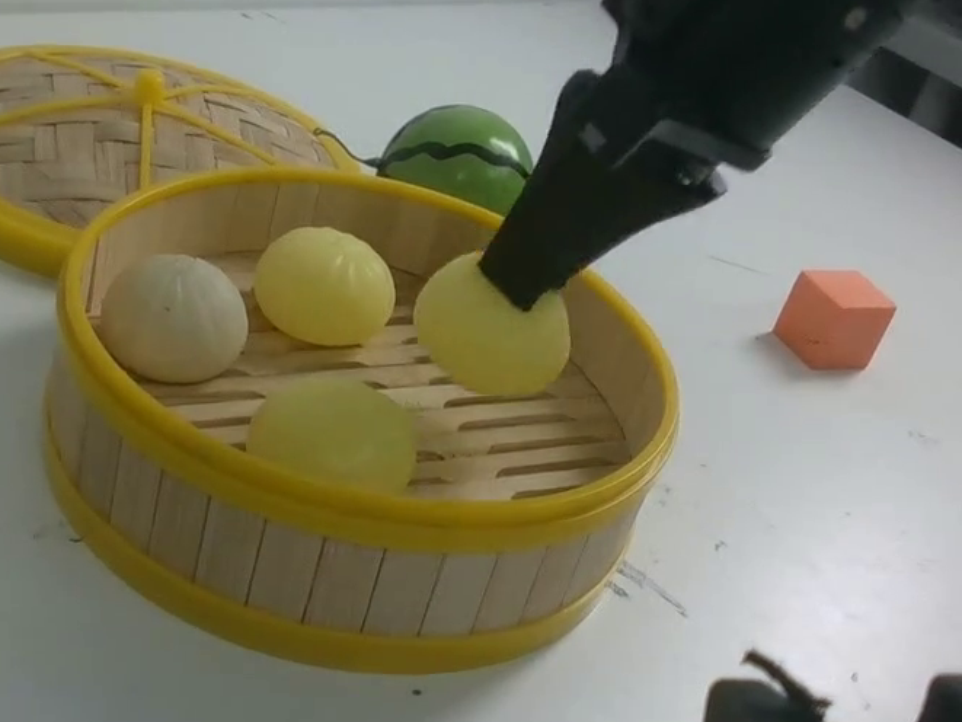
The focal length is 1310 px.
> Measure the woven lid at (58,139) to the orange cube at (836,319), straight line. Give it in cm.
36.1 centimeters
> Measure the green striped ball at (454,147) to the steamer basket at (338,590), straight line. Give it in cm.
25.9 centimeters
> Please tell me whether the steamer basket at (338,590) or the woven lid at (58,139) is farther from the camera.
The woven lid
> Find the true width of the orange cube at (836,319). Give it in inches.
1.8 inches
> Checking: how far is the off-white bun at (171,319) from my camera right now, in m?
0.440 meters
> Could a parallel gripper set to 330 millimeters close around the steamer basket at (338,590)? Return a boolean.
True
